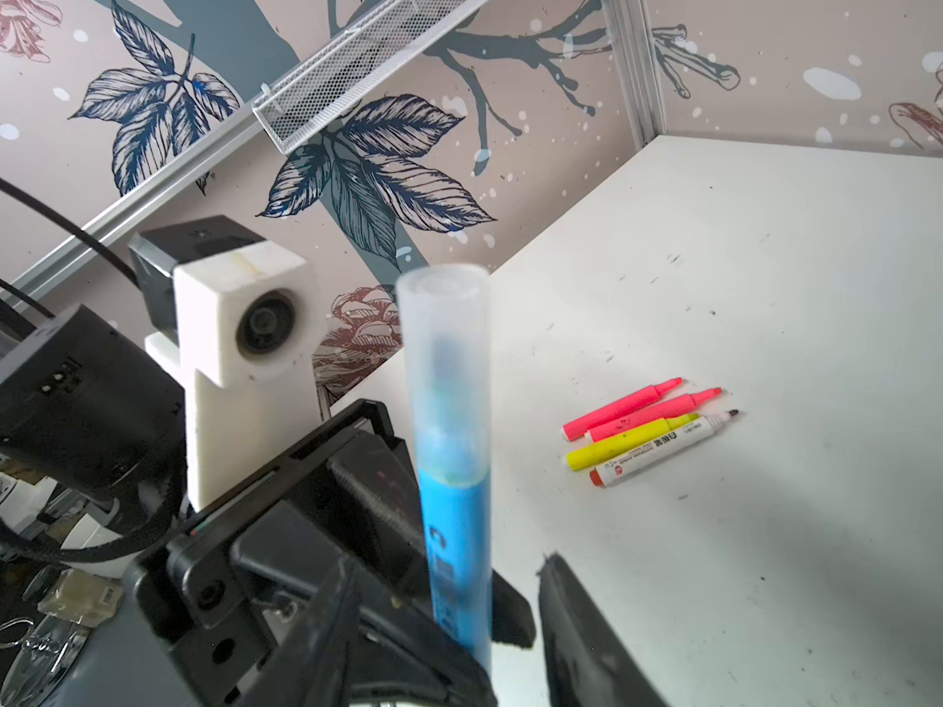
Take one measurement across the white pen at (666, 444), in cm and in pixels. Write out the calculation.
True size ≈ 13.3 cm
Opposite edges: (592, 481), (737, 410)
Apparent size = √((737 - 592)² + (481 - 410)²) = 161 px
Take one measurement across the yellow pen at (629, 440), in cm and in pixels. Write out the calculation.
True size ≈ 12.1 cm
Opposite edges: (567, 464), (698, 414)
Apparent size = √((698 - 567)² + (464 - 414)²) = 140 px
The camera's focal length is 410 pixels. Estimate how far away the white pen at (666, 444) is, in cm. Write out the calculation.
Depth = focal length · true size / apparent size = 410 · 13.3 / 161 = 33.9 cm
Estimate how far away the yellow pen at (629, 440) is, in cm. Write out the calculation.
Depth = focal length · true size / apparent size = 410 · 12.1 / 140 = 35.4 cm
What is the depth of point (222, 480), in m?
0.141
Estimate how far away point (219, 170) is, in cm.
54.6
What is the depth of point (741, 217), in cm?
49.0
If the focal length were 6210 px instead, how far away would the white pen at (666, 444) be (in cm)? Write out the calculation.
Depth = focal length · true size / apparent size = 6210 · 13.3 / 161 = 513.0 cm
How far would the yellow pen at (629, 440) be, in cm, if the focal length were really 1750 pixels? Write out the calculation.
Depth = focal length · true size / apparent size = 1750 · 12.1 / 140 = 151.2 cm
